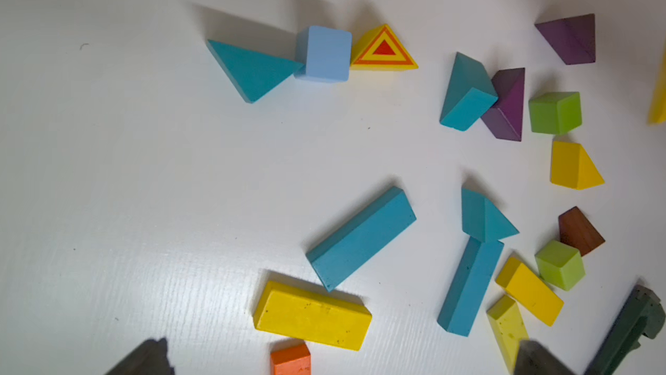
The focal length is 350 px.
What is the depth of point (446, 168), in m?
0.309
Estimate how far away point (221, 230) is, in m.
0.242
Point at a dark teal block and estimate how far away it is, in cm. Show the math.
Location: (386, 216)
Endpoints: (316, 274), (407, 199)
Apparent span = sqrt((407 - 316)^2 + (274 - 199)^2) = 118 px
Real span: about 8.8 cm
Depth = focal length * real span / apparent span = 350 * 8.8 / 118 = 26.1 cm
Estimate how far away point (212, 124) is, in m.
0.230
